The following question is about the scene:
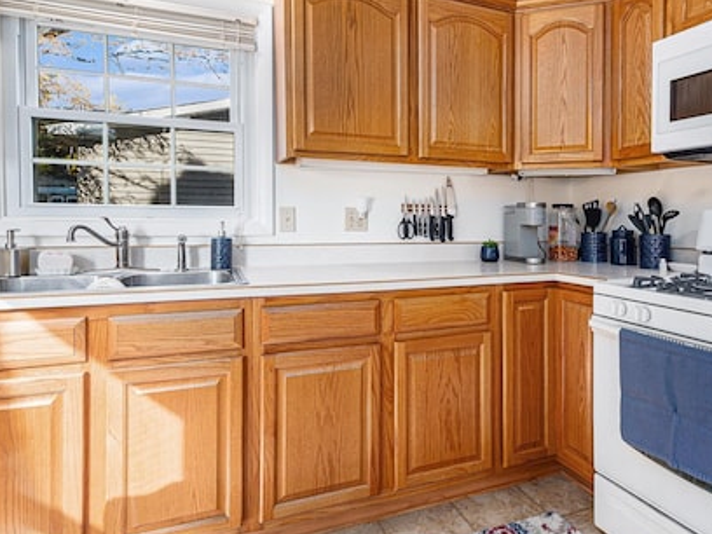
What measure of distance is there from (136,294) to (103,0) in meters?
1.29

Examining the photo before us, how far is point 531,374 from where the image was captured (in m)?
2.26

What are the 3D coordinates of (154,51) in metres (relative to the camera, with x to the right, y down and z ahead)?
(-0.88, -0.96, 2.41)

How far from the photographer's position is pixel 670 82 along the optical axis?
5.97 feet

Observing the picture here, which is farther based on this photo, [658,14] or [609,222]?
[609,222]

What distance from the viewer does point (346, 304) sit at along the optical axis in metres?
1.99

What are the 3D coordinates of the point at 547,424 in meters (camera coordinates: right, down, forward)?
(0.85, 0.70, 2.30)

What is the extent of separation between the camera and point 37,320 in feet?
5.66

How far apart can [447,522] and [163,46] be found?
2338 millimetres

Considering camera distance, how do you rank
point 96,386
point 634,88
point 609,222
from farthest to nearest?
point 609,222 > point 634,88 > point 96,386

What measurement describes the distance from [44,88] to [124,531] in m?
1.72

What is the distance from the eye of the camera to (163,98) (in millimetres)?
2442

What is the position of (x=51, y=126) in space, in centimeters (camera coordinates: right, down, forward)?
(-123, -59, 232)

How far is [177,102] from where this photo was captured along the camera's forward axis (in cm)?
246

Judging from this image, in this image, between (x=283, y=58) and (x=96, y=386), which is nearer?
(x=96, y=386)

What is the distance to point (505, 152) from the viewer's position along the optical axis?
8.07 feet

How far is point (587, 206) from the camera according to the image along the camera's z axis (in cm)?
267

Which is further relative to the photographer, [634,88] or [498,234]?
[498,234]

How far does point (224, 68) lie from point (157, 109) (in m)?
0.35

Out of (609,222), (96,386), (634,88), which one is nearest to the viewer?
(96,386)

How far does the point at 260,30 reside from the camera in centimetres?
241

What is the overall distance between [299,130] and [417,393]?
1.16 m

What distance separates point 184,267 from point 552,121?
1791mm
